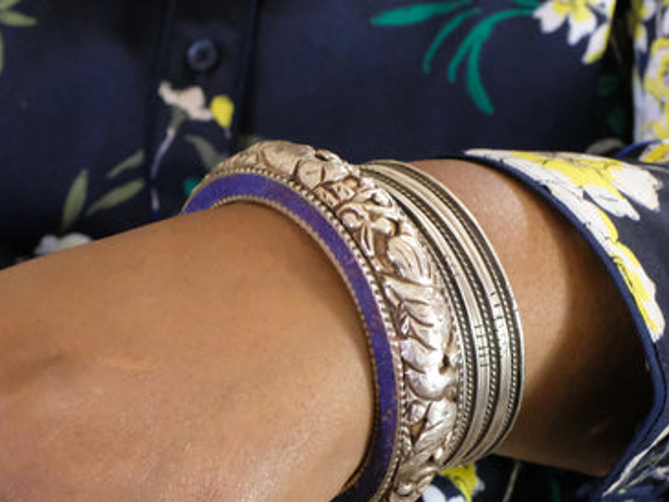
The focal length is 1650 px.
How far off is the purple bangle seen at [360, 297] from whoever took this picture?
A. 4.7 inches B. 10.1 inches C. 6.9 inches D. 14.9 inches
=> D. 14.9 inches
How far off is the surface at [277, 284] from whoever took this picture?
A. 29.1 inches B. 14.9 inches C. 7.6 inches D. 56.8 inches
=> B. 14.9 inches
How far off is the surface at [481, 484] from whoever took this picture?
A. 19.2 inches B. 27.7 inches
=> A. 19.2 inches
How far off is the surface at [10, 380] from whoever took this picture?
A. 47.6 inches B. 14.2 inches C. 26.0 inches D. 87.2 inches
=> B. 14.2 inches
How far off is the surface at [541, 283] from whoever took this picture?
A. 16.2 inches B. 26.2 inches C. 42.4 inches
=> A. 16.2 inches
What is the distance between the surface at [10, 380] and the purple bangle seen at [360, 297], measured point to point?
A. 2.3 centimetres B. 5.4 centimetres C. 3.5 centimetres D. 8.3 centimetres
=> D. 8.3 centimetres
